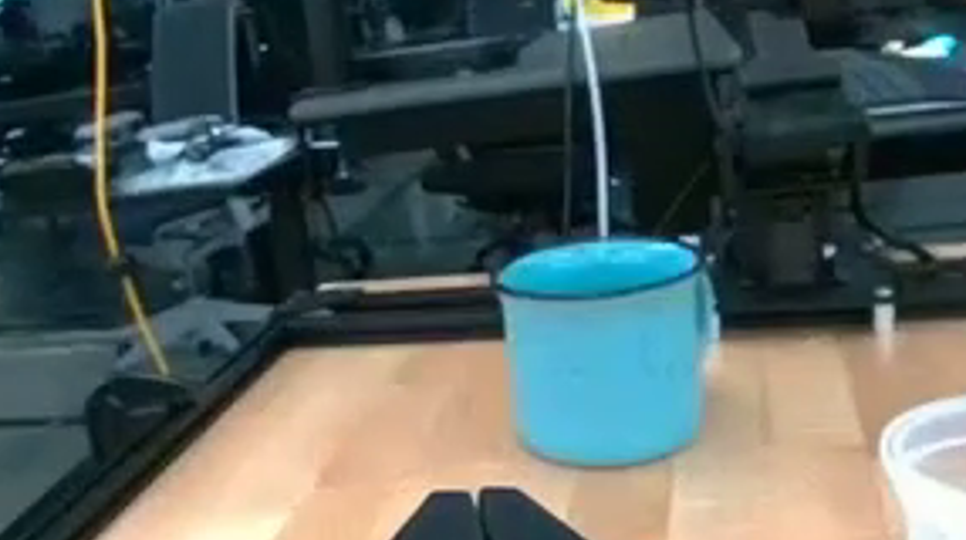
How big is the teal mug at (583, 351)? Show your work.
Actual size ≈ 10.2 cm
Edges: (508, 351), (707, 351)
Apparent size = 707 − 508 = 199 px
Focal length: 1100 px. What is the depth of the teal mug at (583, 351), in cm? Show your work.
Distance = focal length × actual size ÷ apparent size = 1100 × 10.2 ÷ 199 = 56.4 cm
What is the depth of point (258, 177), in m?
1.973
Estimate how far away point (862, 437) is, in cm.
55.8
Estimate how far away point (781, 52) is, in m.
0.708
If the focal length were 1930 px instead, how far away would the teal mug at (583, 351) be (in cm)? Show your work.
Distance = focal length × actual size ÷ apparent size = 1930 × 10.2 ÷ 199 = 98.9 cm
